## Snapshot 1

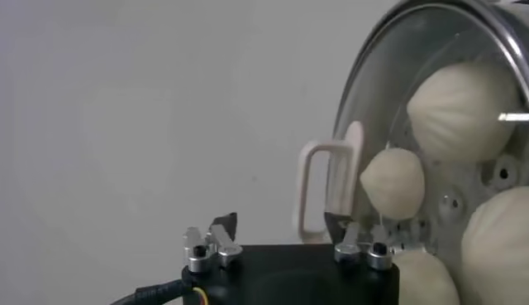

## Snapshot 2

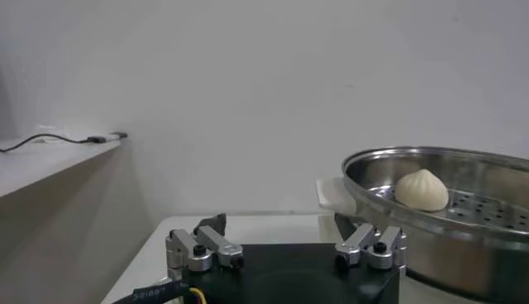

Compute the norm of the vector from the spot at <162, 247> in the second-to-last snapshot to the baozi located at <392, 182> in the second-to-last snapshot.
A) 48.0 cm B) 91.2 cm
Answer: A) 48.0 cm
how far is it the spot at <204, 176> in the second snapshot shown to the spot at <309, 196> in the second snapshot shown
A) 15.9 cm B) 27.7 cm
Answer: B) 27.7 cm
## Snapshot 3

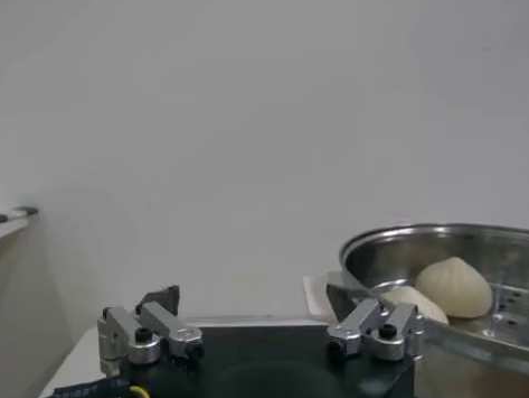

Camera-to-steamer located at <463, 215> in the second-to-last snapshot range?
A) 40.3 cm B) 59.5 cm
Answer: A) 40.3 cm
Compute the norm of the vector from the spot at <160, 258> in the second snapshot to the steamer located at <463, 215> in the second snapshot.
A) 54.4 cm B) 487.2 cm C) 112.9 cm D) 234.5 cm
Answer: A) 54.4 cm
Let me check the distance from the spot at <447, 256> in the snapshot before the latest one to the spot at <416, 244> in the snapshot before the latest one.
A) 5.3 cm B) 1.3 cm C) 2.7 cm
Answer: C) 2.7 cm
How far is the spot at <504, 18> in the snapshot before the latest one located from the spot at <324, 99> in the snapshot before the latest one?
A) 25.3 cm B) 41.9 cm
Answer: B) 41.9 cm
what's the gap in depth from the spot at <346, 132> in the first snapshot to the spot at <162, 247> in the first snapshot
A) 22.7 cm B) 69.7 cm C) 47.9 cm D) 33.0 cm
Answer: A) 22.7 cm
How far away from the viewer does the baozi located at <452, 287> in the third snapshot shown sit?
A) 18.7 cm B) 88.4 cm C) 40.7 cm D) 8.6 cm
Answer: C) 40.7 cm
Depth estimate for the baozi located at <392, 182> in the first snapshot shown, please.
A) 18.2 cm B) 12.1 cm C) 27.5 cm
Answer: C) 27.5 cm
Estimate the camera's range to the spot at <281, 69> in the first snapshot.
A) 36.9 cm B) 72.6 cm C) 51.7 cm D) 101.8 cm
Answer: C) 51.7 cm
